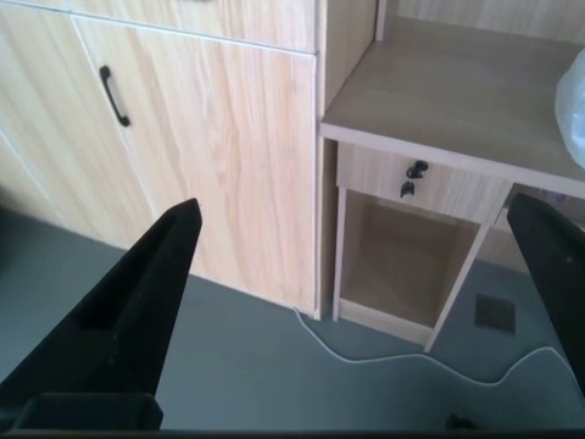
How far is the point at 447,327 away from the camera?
3.056 ft

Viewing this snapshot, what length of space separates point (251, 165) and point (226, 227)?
187mm

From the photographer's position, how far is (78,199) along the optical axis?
0.951m

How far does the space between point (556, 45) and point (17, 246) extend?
1.310m

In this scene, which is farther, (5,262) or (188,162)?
(5,262)

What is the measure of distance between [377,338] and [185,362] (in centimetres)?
43.9

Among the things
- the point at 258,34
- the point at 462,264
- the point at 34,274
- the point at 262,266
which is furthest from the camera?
the point at 34,274

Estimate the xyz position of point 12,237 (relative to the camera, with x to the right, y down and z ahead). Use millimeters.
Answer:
(-749, 48, 1120)

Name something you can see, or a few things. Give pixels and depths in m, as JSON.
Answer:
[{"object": "cabinet", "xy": [218, 134], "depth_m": 0.639}]

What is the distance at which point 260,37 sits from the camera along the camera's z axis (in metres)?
0.503

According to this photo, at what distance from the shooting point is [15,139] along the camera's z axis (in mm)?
873

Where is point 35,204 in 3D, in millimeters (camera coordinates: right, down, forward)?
(-647, -38, 1053)

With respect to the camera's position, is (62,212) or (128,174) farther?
(62,212)

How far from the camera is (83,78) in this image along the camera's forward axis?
667 millimetres

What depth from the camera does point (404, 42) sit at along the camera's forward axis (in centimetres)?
69.5

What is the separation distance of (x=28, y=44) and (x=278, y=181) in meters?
0.448

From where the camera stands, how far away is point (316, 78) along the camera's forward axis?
519 mm

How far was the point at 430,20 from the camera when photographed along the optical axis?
742 millimetres
